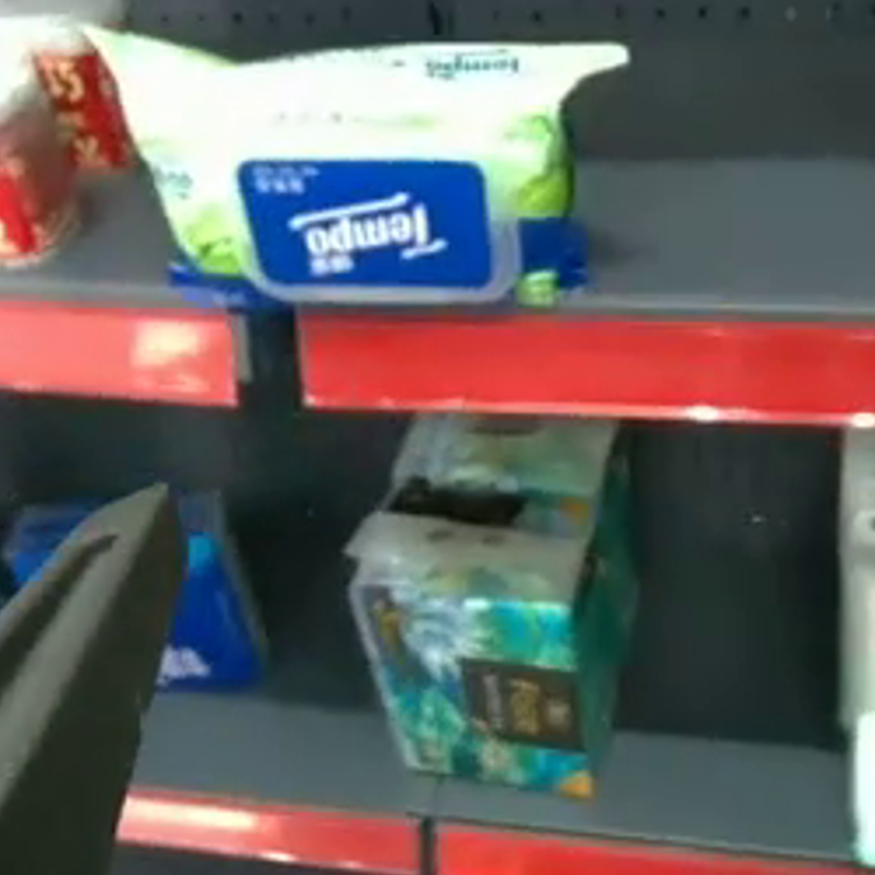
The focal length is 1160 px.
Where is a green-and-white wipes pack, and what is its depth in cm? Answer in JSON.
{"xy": [355, 166], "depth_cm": 42.6}
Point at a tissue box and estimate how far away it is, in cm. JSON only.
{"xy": [215, 649], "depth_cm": 81.9}
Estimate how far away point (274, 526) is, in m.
0.970
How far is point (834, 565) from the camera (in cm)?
90.6
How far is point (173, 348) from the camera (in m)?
0.497
